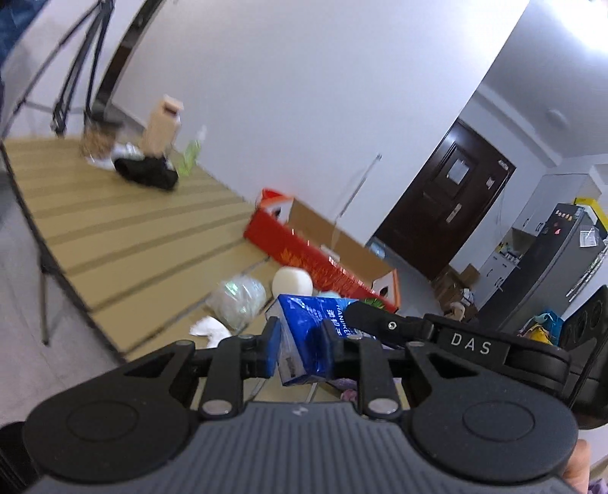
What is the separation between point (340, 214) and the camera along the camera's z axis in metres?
1.749

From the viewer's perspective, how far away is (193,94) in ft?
6.172

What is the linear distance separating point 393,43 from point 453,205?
8.897 feet

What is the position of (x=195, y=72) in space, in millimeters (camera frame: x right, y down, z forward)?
(-844, -1467, 1835)

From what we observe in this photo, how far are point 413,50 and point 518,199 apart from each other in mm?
3037

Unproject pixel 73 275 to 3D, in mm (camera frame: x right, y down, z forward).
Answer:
(-253, 23, 241)

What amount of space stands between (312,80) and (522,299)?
2.411 meters

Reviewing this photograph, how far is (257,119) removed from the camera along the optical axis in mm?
1772

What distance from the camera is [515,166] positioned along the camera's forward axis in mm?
3040

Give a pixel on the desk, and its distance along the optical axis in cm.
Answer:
(125,239), 34.3 cm

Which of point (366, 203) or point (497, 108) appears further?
point (497, 108)

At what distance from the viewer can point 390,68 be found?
1.425 m

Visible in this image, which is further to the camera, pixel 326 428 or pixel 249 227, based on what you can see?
pixel 249 227

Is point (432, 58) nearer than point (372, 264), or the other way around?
point (372, 264)

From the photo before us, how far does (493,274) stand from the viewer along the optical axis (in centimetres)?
304.9

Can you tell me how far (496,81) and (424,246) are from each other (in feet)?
8.415

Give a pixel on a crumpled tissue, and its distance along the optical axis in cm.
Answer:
(209, 327), 30.1 cm

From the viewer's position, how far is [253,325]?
0.365m

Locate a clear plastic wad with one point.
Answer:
[239,300]

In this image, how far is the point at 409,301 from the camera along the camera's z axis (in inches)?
108.46
